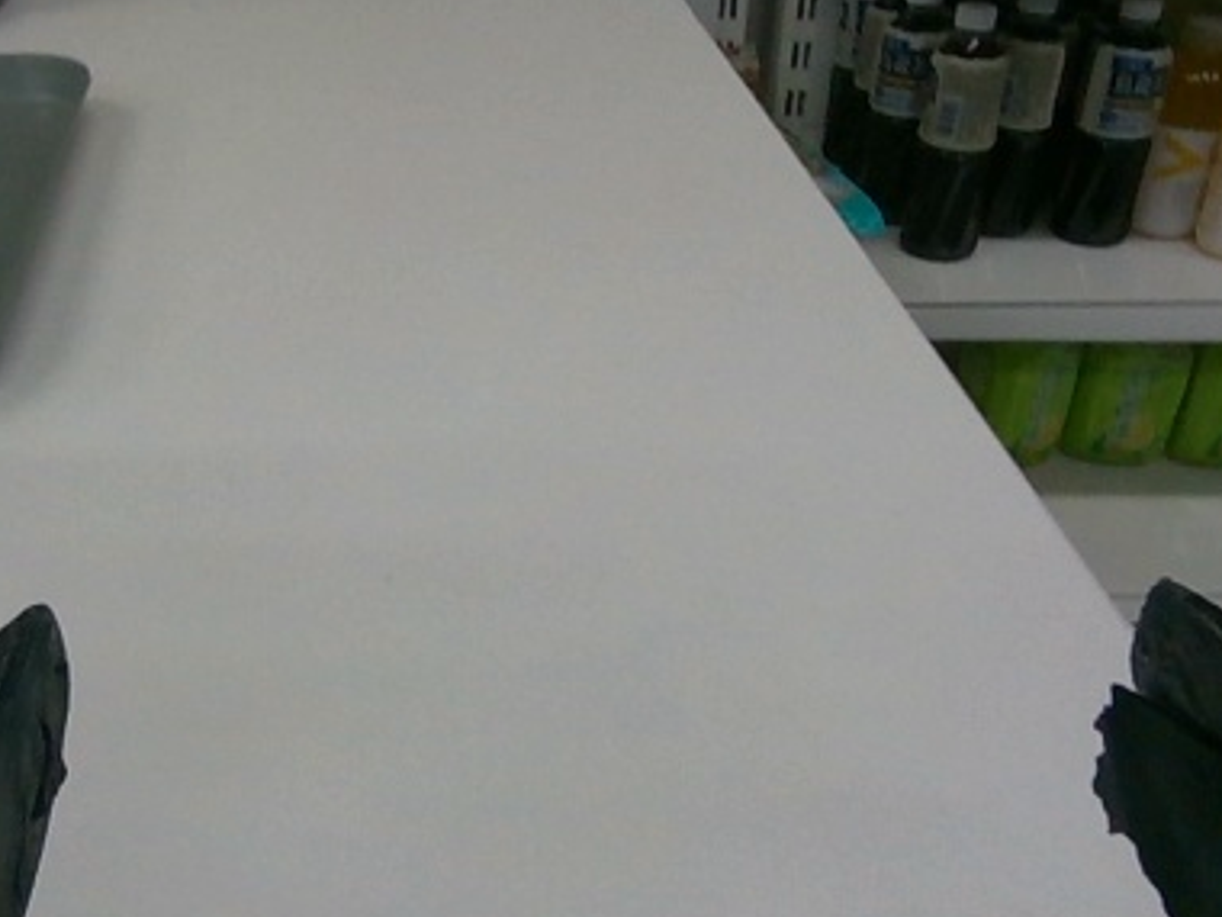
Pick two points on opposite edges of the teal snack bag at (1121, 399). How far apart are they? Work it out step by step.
Physical size ≈ 10.1 cm
Endpoints: (1074, 387), (1174, 413)
Apparent size = sqrt((1174 - 1074)^2 + (413 - 387)^2) = 103 px
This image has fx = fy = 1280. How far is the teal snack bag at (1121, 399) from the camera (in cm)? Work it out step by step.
Depth = focal length * physical size / apparent size = 1280 * 10.1 / 103 = 125.5 cm
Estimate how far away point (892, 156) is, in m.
1.120
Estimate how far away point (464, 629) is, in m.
0.264
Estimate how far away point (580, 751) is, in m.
0.236
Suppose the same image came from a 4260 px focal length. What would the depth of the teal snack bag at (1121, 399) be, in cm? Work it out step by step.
Depth = focal length * physical size / apparent size = 4260 * 10.1 / 103 = 417.7 cm
